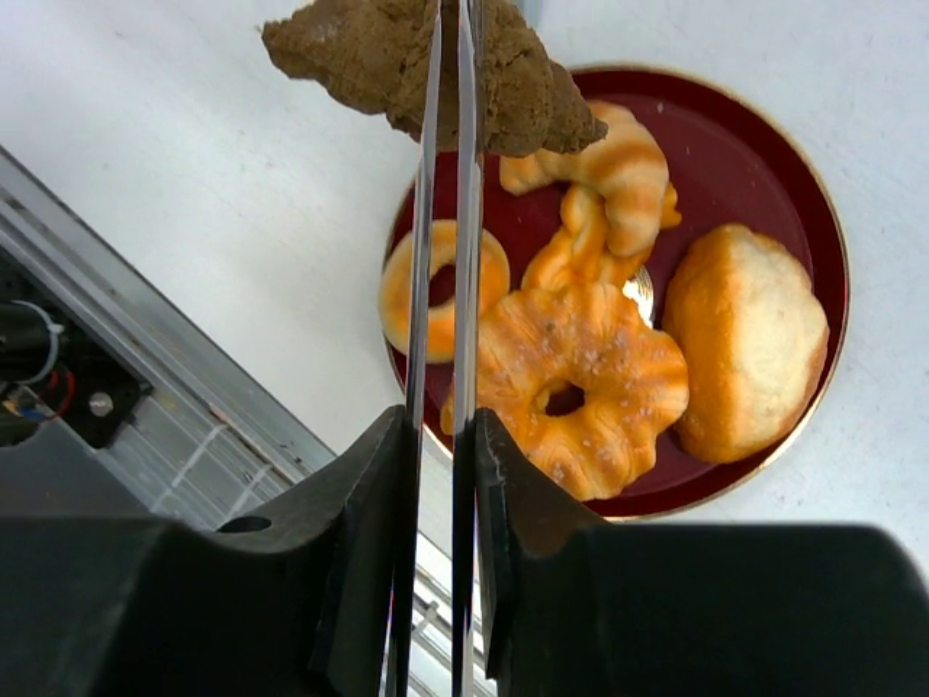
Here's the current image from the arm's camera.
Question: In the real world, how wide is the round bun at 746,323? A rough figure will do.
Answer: around 8 centimeters

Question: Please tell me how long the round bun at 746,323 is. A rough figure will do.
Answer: around 14 centimeters

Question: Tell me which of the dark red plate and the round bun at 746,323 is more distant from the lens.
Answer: the dark red plate

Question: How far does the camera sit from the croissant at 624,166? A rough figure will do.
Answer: around 33 centimeters

